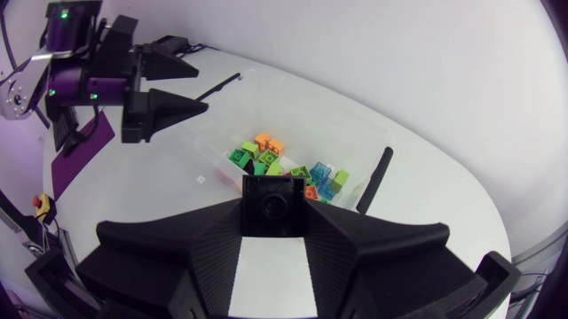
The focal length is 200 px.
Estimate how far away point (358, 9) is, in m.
0.388
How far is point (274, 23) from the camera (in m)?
0.569
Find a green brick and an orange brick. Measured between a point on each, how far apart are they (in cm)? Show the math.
Green brick: pixel (342, 175), depth ≈ 34.8 cm
Orange brick: pixel (263, 137), depth ≈ 43.7 cm
Offset in the image plane ≈ 16.4 cm
Depth offset = 43.7 − 34.8 = 8.9 cm
Total distance = √(offset in the image plane² + depth offset²) = √(16.4² + 8.9²) = 18.7 cm
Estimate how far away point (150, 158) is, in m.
0.448
